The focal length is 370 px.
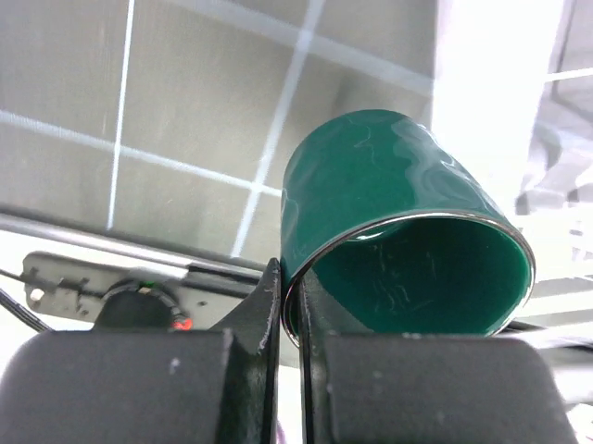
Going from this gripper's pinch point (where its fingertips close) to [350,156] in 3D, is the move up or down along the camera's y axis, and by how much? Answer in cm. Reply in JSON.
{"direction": "up", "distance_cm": 4.3}

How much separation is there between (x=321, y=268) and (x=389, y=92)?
0.488 feet

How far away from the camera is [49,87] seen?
0.24 m

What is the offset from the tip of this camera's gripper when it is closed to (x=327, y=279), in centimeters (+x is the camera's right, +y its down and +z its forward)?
(1.7, 0.8, 2.0)

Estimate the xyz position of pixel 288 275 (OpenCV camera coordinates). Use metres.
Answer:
(-0.003, 0.017, 0.118)

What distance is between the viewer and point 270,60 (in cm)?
23.7

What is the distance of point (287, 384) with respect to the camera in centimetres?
41.6

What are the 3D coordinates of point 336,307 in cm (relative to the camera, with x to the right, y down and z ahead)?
(1.0, 2.2, 9.5)

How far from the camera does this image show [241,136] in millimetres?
263

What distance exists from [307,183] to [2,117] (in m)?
0.24

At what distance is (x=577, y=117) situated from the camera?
0.27 metres

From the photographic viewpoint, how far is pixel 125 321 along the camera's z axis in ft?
0.94

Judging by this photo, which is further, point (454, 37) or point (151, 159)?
point (151, 159)

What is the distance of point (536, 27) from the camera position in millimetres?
235

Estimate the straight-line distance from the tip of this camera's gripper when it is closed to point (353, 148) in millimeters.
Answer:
54

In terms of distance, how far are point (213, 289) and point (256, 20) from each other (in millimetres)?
222

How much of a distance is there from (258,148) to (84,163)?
0.424 feet

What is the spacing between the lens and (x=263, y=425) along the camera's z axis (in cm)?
6.9

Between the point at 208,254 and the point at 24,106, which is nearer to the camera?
the point at 24,106

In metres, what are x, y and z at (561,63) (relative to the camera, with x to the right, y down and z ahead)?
(0.181, -0.111, 0.247)

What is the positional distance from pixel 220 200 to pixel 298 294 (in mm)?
188

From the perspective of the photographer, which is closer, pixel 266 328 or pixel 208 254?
pixel 266 328

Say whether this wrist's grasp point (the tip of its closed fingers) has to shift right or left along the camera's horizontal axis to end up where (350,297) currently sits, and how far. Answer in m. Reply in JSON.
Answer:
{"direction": "right", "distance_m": 0.028}

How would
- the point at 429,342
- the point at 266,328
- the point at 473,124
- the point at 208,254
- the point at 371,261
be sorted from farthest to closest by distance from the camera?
the point at 208,254 > the point at 473,124 > the point at 371,261 > the point at 266,328 > the point at 429,342

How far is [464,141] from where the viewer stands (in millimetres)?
274

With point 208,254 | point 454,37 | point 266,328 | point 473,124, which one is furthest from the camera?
point 208,254

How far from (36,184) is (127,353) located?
30.4 centimetres
